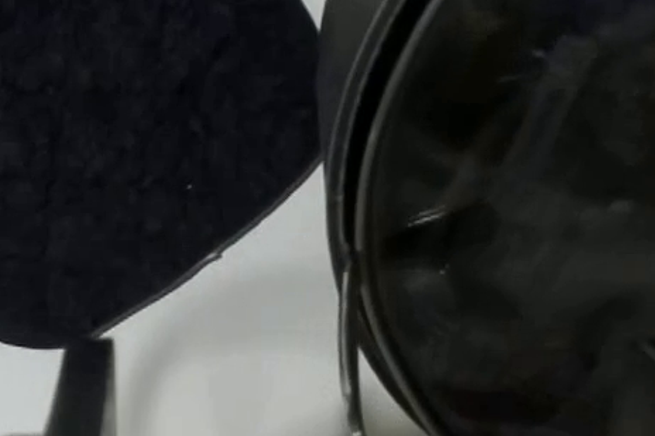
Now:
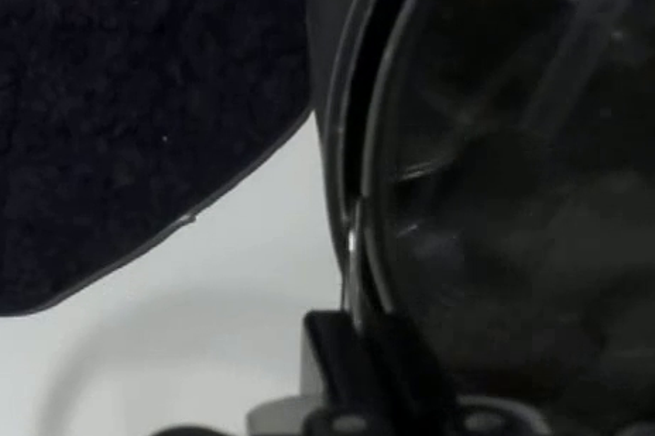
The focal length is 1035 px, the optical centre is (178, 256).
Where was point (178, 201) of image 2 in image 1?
[204, 242]
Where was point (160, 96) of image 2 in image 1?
[183, 149]
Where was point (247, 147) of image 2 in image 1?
[265, 192]
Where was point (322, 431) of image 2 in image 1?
on the gripper
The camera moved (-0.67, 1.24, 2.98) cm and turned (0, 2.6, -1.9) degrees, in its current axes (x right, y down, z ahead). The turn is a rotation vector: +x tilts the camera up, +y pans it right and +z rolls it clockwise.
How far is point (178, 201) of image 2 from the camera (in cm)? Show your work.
Match in image 1: (204, 242)
Lens distortion: small
With the camera's turn undone = (204, 242) rotated by (0, -2.6, 1.9) degrees = (157, 242)
Shift in y = 242 − 201 = 41 px
Pixels from centre = 242 − 256 = -14 px
Depth = (focal length × move down − pixels from centre × move ahead) ÷ shift = (1035 × 1.24 − (-14) × 2.98) ÷ 41 = (1283.4 − (-41.72)) ÷ 41 = 1325.12 ÷ 41 = 32.3 cm
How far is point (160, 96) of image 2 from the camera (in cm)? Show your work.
Match in image 1: (183, 149)
Lens distortion: small
With the camera's turn undone = (183, 149) rotated by (0, -2.6, 1.9) degrees = (140, 148)
Shift in y = 148 − 96 = 52 px
Pixels from centre = 148 − 256 = -108 px
Depth = (focal length × move down − pixels from centre × move ahead) ÷ shift = (1035 × 1.24 − (-108) × 2.98) ÷ 52 = (1283.4 − (-321.84)) ÷ 52 = 1605.24 ÷ 52 = 30.9 cm
